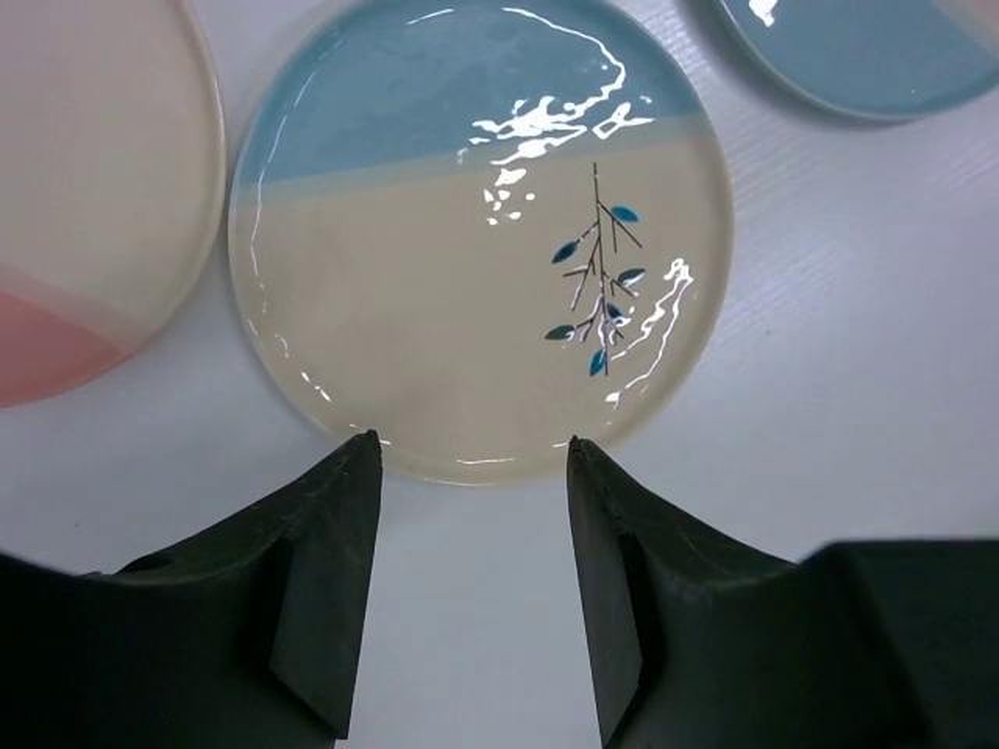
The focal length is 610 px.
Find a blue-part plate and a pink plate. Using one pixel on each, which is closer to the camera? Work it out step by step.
Blue-part plate: at (484, 234), depth ≈ 25.6 cm
Pink plate: at (77, 205), depth ≈ 22.6 cm
Comparison: 22.6 < 25.6
Closer to the camera: pink plate
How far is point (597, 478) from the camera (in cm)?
11.2
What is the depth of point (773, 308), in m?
0.292
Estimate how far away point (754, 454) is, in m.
0.312
